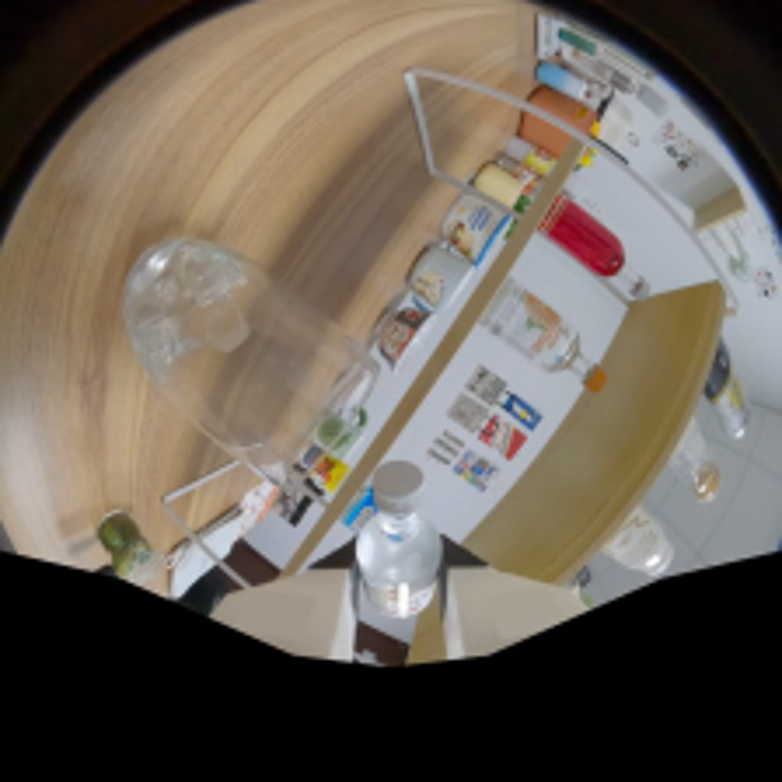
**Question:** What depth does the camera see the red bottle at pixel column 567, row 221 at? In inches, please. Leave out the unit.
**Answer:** 6.2

